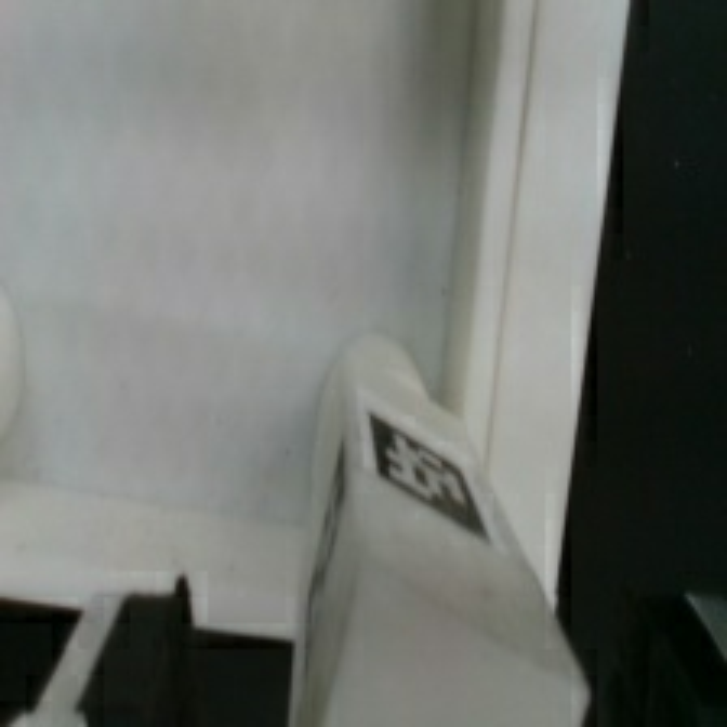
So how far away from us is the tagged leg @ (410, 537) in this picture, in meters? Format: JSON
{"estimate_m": 0.072}
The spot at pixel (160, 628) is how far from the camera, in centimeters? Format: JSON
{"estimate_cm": 7.6}
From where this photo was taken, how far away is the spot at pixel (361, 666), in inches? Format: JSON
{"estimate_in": 2.5}
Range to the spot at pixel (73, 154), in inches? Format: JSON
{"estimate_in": 5.4}
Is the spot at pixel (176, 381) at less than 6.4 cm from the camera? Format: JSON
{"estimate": false}
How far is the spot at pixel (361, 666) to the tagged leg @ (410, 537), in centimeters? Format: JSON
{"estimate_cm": 1.4}
